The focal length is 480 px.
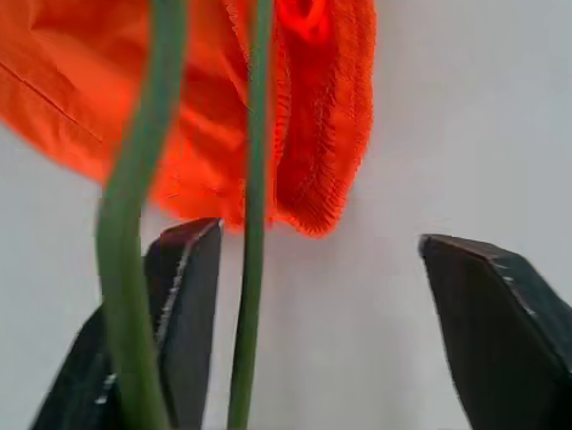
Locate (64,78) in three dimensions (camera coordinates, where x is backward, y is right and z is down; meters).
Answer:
(-0.187, -0.087, -0.054)

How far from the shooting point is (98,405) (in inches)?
2.28

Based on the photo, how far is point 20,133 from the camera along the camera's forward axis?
0.606 ft

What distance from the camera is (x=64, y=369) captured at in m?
0.062

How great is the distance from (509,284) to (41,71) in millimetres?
188

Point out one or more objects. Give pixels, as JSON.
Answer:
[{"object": "wire hanger", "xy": [254, 108]}]

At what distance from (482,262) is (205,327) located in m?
0.047

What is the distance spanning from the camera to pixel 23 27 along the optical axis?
0.189 m

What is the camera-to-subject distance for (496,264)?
73mm

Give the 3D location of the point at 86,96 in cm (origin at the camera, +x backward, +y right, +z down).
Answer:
(-18.5, -7.7, -4.6)

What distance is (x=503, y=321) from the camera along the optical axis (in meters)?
0.069

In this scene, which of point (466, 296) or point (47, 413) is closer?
point (47, 413)

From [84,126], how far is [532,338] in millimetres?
172

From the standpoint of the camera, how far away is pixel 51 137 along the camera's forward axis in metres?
0.184

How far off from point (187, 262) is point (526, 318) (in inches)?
1.92

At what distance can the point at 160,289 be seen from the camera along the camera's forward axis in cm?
6.7
